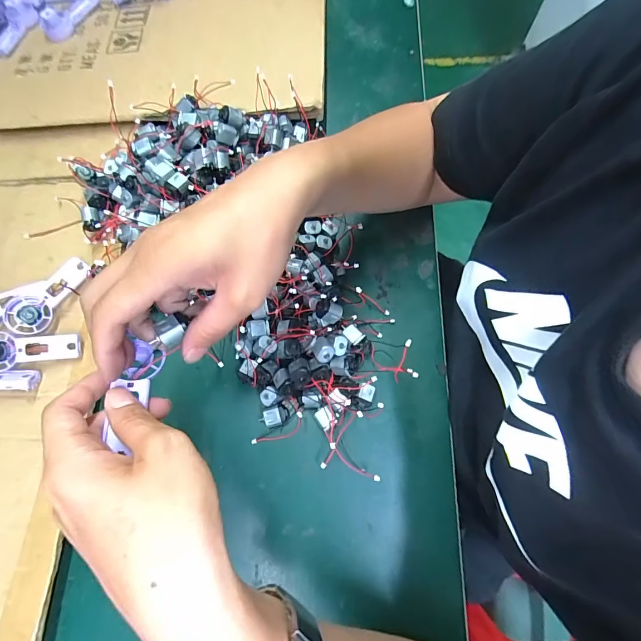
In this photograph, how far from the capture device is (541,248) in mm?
238

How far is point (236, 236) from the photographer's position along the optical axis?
19.9 cm

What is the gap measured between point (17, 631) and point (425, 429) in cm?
37.9

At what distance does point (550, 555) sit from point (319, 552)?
0.189m

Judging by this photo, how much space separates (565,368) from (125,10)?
687 mm

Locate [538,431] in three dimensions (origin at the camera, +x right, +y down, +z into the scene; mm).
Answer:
(135, 69, 233)

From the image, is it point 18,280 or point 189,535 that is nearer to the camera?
point 189,535

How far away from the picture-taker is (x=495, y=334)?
0.294 meters

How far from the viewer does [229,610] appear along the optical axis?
158mm

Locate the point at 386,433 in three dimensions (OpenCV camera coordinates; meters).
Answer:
(0.063, 0.110, 0.362)

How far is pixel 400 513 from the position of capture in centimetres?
34.0

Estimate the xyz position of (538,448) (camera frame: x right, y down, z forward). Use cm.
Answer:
(13.6, 8.0, 23.4)

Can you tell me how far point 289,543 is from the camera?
33.4 centimetres

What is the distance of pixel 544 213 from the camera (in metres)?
0.232

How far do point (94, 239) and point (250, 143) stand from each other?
206 mm

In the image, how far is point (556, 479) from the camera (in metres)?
0.222

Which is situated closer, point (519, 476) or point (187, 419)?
point (519, 476)

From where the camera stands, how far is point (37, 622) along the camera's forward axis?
290 millimetres

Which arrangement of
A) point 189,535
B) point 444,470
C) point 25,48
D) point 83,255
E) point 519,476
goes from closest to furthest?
point 189,535, point 519,476, point 444,470, point 83,255, point 25,48

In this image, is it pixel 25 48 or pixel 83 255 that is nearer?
pixel 83 255

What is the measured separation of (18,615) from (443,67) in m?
1.958

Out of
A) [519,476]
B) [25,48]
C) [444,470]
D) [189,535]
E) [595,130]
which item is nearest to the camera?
[189,535]

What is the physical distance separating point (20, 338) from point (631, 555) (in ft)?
1.579
